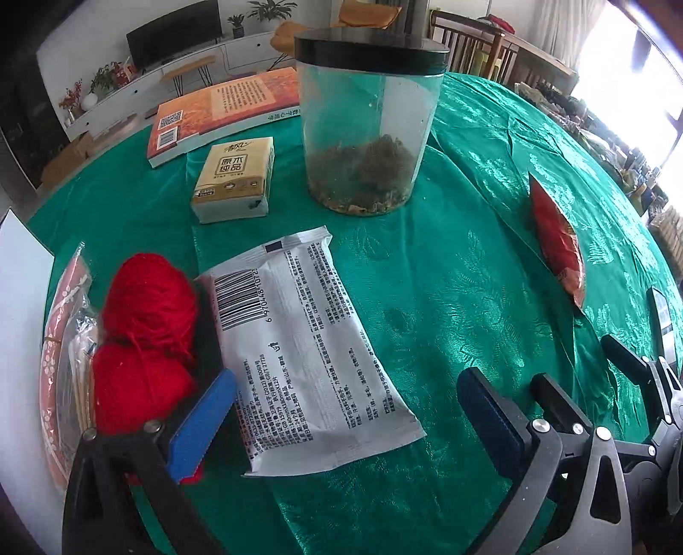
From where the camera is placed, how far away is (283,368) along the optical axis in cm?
11.6

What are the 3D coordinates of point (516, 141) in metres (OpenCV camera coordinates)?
(0.231, -0.206, 0.256)

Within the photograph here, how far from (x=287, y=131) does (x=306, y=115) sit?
122 mm

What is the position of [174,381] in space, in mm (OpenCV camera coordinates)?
(-72, 37, 89)

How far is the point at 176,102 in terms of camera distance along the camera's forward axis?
23.1 cm

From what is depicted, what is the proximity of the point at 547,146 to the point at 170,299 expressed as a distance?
47.5 centimetres

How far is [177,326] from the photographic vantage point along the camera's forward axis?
0.101 meters

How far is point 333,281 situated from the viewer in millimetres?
133

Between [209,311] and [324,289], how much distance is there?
0.071 metres

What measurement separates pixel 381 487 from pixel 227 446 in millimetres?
81

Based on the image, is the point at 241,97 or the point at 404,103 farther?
the point at 241,97

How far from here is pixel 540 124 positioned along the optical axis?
314 mm

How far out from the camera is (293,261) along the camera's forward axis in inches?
5.40

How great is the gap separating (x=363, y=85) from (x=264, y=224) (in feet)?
0.366

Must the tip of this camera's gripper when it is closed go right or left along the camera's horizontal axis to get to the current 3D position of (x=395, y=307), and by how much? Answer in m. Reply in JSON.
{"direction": "right", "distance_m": 0.028}

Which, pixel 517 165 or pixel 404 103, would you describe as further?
pixel 517 165

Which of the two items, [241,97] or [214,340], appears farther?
[241,97]

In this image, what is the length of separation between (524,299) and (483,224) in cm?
6.5

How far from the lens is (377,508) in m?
0.098

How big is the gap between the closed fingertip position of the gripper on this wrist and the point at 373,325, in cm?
2.6

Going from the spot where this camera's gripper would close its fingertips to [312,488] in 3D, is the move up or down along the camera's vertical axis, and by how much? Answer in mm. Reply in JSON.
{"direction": "down", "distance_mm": 61}

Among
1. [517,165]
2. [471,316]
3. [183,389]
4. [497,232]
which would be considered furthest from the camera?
[517,165]

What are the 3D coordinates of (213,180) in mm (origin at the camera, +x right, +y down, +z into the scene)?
(-93, -80, 156)

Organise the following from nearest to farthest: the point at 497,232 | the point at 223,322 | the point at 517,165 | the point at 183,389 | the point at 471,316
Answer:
the point at 183,389 < the point at 223,322 < the point at 471,316 < the point at 497,232 < the point at 517,165

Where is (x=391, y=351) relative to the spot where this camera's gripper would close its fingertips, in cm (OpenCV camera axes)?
(2.4, -0.4, 0.5)

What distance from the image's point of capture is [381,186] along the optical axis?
0.155 m

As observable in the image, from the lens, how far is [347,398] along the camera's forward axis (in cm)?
11.1
